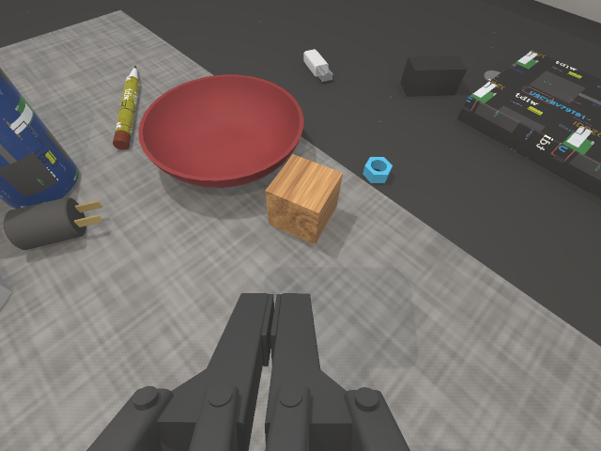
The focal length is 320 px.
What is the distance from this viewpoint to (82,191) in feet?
0.80

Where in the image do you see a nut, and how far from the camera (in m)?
(379, 165), 0.262 m

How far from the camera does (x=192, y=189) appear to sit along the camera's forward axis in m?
0.25

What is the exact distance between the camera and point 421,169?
0.27m

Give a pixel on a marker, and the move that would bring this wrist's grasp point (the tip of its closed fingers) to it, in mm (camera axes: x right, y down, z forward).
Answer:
[127, 112], offset (-144, -127, 173)

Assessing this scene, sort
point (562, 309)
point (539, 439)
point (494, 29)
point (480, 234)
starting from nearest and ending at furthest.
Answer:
point (539, 439) < point (562, 309) < point (480, 234) < point (494, 29)

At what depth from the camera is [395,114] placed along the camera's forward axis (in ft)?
1.01

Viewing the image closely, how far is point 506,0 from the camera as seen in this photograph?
459mm

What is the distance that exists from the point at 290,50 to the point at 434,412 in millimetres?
370

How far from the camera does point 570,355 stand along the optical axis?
0.18m

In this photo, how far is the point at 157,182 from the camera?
0.25 meters

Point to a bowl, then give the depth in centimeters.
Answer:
(222, 130), 28.1 centimeters

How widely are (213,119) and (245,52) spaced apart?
0.429 ft

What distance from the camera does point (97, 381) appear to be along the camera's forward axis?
0.17 metres

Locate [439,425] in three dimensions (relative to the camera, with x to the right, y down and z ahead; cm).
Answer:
(7.1, 10.2, 16.4)

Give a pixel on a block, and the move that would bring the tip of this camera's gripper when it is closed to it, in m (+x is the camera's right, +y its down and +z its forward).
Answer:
[303, 198], offset (0.010, -0.044, 0.090)

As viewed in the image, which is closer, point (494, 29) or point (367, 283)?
point (367, 283)

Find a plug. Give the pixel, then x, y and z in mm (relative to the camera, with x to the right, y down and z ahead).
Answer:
(49, 223), at (-157, -1, 200)

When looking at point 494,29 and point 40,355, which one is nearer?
point 40,355

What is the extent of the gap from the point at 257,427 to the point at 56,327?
13.0 cm

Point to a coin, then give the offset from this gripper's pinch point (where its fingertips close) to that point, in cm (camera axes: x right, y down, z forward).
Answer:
(490, 74), offset (21.4, -19.0, 23.8)

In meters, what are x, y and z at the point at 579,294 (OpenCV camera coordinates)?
(0.181, 0.045, 0.207)

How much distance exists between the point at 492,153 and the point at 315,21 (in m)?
0.28
